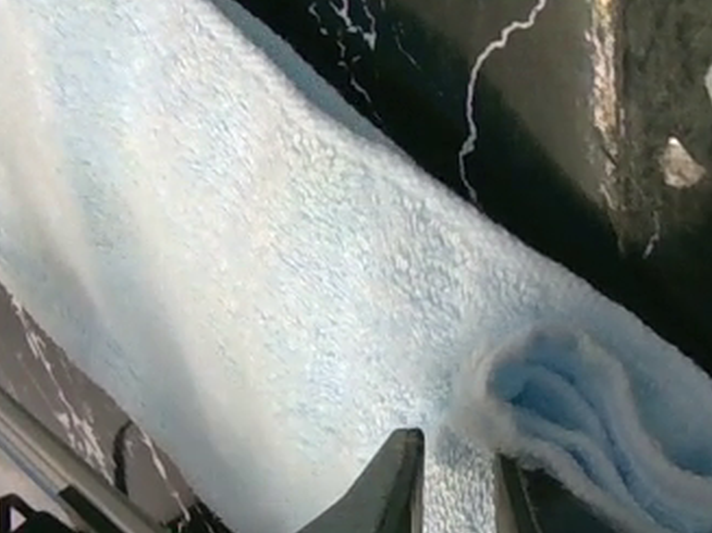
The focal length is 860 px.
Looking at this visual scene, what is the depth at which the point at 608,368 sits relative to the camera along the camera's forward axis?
0.121 m

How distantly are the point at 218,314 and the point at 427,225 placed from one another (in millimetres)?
81

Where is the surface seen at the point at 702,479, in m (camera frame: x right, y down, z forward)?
(0.050, 0.031, 0.116)

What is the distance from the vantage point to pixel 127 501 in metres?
0.474

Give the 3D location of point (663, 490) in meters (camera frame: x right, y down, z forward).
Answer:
(0.044, 0.032, 0.117)

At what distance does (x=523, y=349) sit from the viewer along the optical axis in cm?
12.6

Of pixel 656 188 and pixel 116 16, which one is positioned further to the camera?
pixel 116 16

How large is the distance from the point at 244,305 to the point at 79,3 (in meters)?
0.070

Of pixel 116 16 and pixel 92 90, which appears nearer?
pixel 116 16

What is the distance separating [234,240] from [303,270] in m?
0.022

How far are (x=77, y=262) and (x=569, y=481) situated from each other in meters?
0.175

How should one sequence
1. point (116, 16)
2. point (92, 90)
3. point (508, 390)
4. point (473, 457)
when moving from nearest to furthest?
point (508, 390) → point (473, 457) → point (116, 16) → point (92, 90)

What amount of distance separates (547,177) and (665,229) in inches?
0.81

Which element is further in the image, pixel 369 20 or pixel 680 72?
pixel 369 20

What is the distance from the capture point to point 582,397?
12.4cm

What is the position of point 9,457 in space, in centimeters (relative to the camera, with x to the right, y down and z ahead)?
(-28.1, 15.9, 72.8)

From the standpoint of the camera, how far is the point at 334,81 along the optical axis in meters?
0.158

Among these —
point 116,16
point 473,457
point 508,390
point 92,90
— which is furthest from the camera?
point 92,90

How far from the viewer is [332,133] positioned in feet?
0.475

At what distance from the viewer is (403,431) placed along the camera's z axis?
0.140 meters

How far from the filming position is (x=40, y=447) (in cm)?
58.4

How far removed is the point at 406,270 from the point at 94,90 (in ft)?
0.308

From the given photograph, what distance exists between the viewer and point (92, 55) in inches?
7.62
